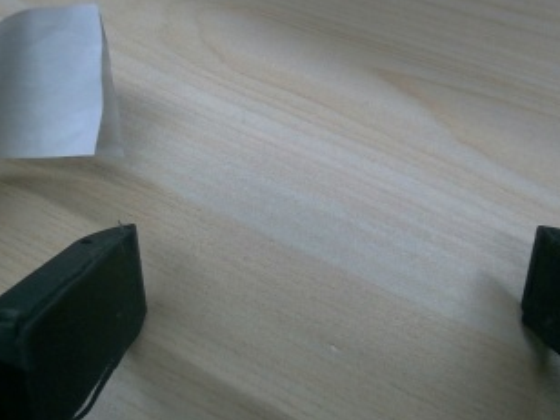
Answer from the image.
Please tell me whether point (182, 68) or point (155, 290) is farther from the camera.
Point (182, 68).
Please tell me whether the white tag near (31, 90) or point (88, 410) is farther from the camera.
The white tag near (31, 90).
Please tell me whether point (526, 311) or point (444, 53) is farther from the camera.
Point (444, 53).
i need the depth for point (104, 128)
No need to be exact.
13 cm.
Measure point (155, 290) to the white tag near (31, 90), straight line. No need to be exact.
7 cm.
